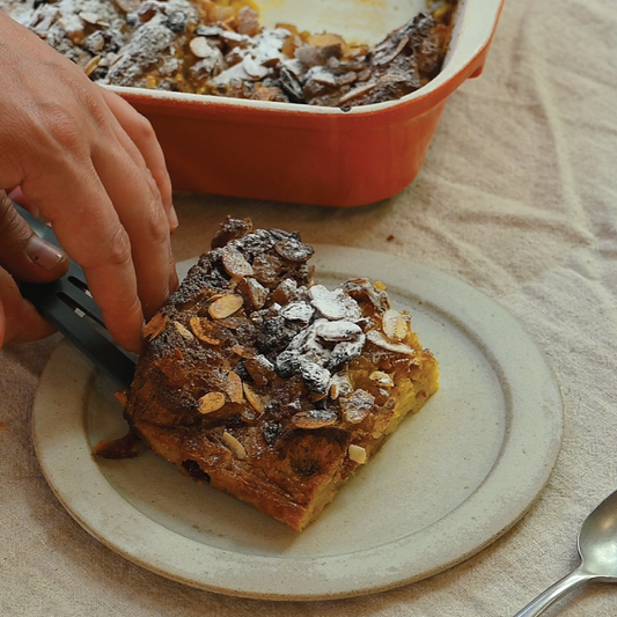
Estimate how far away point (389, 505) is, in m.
0.70
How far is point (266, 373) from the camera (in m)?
0.70
